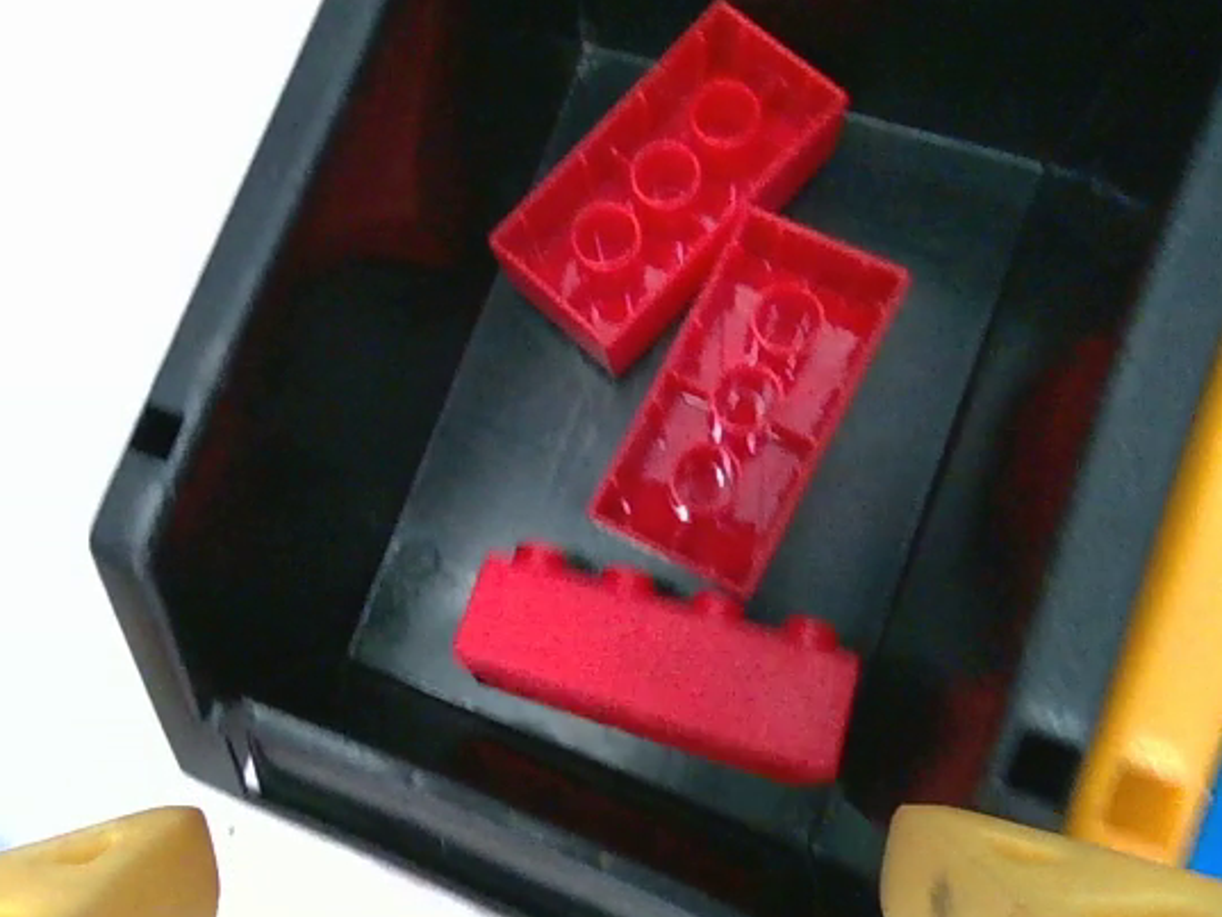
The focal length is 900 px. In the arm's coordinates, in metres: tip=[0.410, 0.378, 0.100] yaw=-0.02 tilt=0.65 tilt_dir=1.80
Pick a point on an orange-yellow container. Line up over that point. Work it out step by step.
Orange-yellow container: at (1193, 620)
Where the gripper would land: (623, 770)
Error right in the picture ≈ 0.068 m
Error up in the picture ≈ 0.023 m
Picture right, in the arm's axes = (cos(yaw), sin(yaw)) = (cos(-0.02), sin(-0.02)) = (1.000, -0.020)
Picture up, in the arm's axes = (-sin(yaw), cos(yaw)) = (0.020, 1.000)
Move = error right × picture right + error up × picture up = 0.068 × (1.000, -0.020) + 0.023 × (0.020, 1.000) = (0.068, 0.022) m
Goal = tip + move = (0.410, 0.378) + (0.068, 0.022) = (0.478, 0.400) m
Distance to move = √(0.068² + 0.022²) = 0.071 m
Lined up already (within 0.02 m)? 0.071 ≥ 0.02, so no
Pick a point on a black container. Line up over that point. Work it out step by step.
Black container: at (251, 483)
Where the gripper would land: (623, 770)
Error right in the picture ≈ -0.048 m
Error up in the picture ≈ 0.046 m
Picture right, in the arm's axes = (cos(yaw), sin(yaw)) = (cos(-0.02), sin(-0.02)) = (1.000, -0.020)
Picture up, in the arm's axes = (-sin(yaw), cos(yaw)) = (0.020, 1.000)
Move = error right × picture right + error up × picture up = -0.048 × (1.000, -0.020) + 0.046 × (0.020, 1.000) = (-0.047, 0.047) m
Goal = tip + move = (0.410, 0.378) + (-0.047, 0.047) = (0.363, 0.425) m
Distance to move = √((-0.047)² + 0.047²) = 0.066 m
Lined up already (within 0.02 m)? 0.066 ≥ 0.02, so no
